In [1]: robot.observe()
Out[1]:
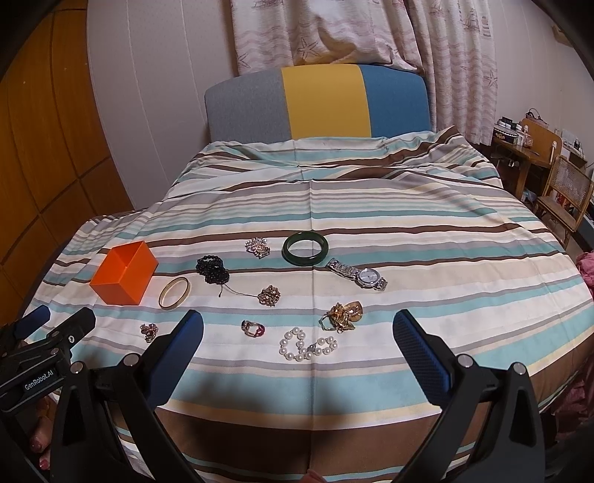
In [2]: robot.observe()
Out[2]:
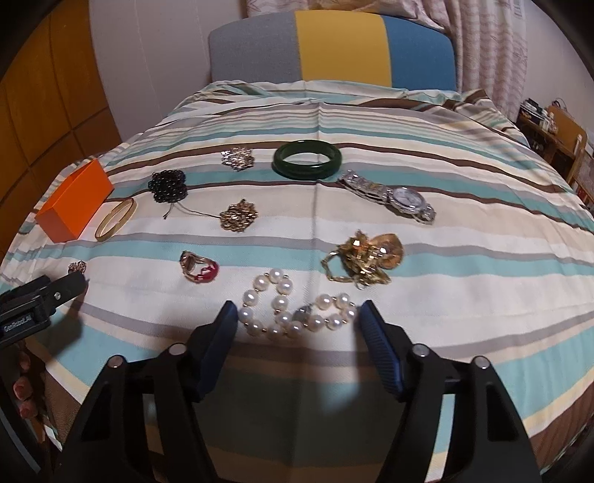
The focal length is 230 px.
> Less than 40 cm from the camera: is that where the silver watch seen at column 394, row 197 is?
yes
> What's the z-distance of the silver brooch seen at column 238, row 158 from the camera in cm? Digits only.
24.2
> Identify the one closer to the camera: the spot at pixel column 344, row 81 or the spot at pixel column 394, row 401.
spot at pixel column 394, row 401
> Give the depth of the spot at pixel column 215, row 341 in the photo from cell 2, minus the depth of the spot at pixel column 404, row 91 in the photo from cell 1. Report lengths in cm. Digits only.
-76.0
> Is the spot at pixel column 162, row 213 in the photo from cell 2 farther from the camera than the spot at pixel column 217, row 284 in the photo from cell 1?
no
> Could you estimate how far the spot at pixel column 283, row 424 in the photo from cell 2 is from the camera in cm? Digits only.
7.9
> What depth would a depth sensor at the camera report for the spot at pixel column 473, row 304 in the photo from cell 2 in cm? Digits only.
10.9
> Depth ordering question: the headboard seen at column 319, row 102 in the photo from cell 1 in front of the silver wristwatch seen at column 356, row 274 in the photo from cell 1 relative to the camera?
no
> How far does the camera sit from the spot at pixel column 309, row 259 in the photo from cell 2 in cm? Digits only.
14.2
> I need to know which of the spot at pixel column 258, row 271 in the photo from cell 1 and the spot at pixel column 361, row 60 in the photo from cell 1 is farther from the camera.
spot at pixel column 361, row 60 in the photo from cell 1
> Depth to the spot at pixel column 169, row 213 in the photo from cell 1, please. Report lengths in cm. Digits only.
49.9
